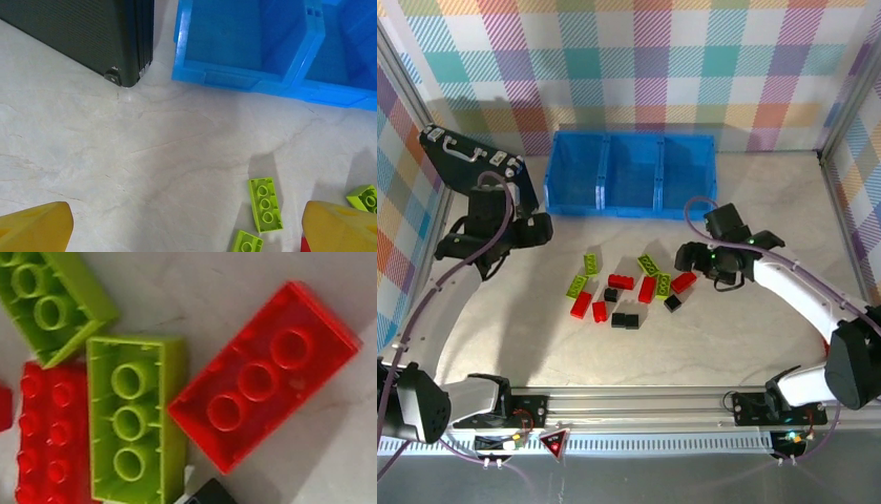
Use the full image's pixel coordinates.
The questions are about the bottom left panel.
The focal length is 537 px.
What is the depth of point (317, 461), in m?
0.198
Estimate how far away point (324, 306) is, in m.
0.172
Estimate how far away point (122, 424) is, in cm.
20.1
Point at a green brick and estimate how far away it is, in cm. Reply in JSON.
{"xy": [136, 420], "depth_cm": 20.6}
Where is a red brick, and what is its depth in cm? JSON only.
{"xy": [261, 375], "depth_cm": 18.2}
